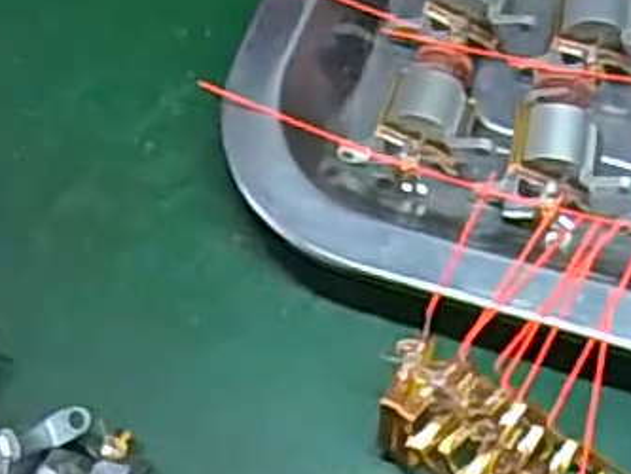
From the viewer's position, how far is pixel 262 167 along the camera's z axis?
0.748ft

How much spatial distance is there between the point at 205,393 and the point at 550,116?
0.297ft

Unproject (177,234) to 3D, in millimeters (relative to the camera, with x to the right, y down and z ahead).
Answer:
(-29, -1, 242)

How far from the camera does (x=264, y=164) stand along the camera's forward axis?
0.749 ft

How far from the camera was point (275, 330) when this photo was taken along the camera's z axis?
9.02 inches

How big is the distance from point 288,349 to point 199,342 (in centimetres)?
1.8

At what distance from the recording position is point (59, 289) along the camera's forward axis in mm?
238

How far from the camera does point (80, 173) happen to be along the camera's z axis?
25.3 cm

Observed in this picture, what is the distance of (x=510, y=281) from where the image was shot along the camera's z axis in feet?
0.686

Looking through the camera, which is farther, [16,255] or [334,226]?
[16,255]

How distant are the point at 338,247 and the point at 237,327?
0.030m

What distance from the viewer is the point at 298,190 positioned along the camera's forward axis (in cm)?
22.6

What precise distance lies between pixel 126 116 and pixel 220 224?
0.037m

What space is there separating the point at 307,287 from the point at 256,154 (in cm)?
2.9

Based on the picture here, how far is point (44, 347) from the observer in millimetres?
233

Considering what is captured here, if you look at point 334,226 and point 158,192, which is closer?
point 334,226

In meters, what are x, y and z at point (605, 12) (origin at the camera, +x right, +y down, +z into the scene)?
(0.063, -0.049, 0.239)

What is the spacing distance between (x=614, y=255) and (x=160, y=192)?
9.9cm

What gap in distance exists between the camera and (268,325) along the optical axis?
23.0cm

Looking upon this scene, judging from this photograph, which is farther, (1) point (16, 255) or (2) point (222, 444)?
(1) point (16, 255)

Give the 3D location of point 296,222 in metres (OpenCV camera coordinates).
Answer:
(-0.004, -0.003, 0.220)
